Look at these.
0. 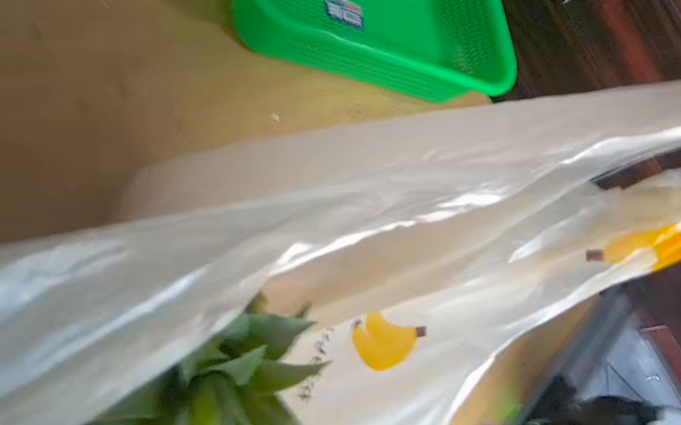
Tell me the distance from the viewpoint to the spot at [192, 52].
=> around 49.9cm
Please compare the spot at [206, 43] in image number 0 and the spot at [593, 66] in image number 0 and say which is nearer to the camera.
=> the spot at [206, 43] in image number 0
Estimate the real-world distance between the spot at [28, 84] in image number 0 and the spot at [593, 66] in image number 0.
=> around 64.3cm
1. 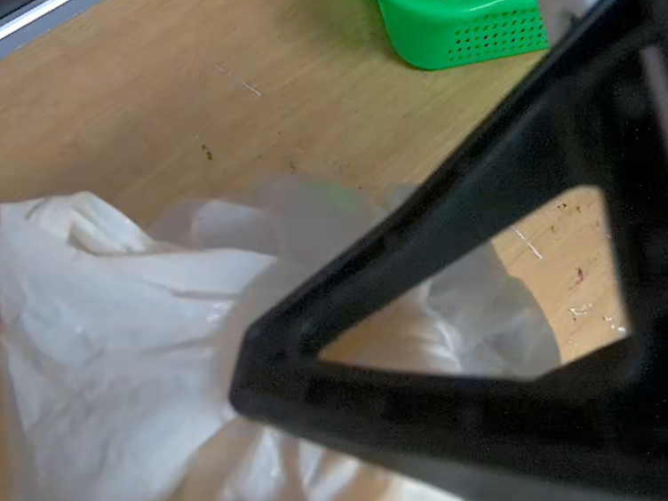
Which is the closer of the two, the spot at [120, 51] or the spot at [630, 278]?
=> the spot at [630, 278]
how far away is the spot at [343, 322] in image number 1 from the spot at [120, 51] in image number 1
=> around 44.4cm
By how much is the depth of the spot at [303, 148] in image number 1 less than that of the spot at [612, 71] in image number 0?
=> 18.8cm
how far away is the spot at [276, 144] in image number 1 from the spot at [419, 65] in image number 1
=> around 12.8cm
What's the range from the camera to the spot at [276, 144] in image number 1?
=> around 45.5cm
